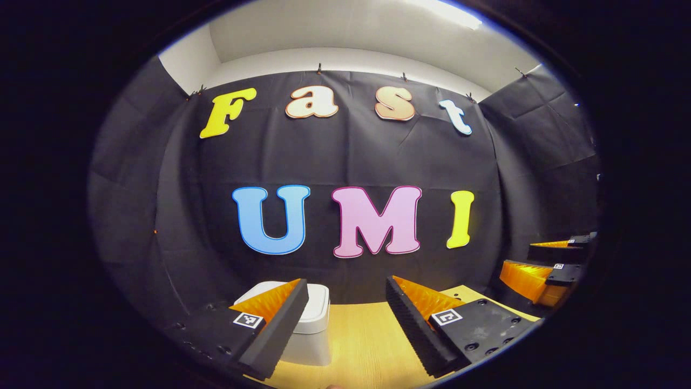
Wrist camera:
What's the camera depth reading for the black cloth wall at x=351, y=162 (cm)? Answer: 65.6cm
Tell me the distance from the camera to the white desktop bin at x=316, y=324. Use cm. Answer: 26.0cm
What's the distance to the spot at x=480, y=169 from the camera position (cm)? Answer: 67.5cm
How far back from the lens is the spot at x=430, y=262 (cm)? Answer: 68.6cm
